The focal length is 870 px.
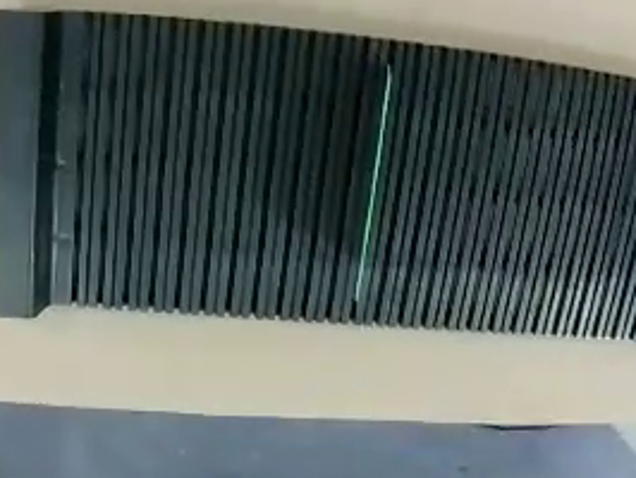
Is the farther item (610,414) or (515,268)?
(610,414)

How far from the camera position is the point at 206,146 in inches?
19.31

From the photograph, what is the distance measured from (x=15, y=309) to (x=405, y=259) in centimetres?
23.9

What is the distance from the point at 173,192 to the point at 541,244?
23.8 centimetres

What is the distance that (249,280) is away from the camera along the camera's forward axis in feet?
1.709

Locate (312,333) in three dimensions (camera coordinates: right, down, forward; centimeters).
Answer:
(-0.3, 6.2, 56.0)

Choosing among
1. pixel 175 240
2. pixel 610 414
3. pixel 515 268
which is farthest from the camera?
pixel 610 414

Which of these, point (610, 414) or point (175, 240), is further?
point (610, 414)

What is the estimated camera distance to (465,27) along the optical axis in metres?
0.517

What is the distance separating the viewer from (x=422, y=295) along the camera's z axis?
0.544 m

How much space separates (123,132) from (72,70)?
1.83 inches

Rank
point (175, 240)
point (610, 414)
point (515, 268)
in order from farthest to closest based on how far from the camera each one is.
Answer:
point (610, 414)
point (515, 268)
point (175, 240)

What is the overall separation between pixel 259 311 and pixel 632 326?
26.5cm

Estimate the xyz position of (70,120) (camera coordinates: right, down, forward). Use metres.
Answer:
(-0.139, -0.068, 0.468)

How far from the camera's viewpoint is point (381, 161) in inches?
20.17

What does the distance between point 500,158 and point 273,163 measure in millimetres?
142

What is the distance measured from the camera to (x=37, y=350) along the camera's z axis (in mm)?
532

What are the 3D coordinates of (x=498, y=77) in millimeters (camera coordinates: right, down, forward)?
(111, -97, 508)

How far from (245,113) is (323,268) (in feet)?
0.355

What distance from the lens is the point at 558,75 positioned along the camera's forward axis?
514mm

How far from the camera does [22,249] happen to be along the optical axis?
0.464m

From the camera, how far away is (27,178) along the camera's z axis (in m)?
0.452
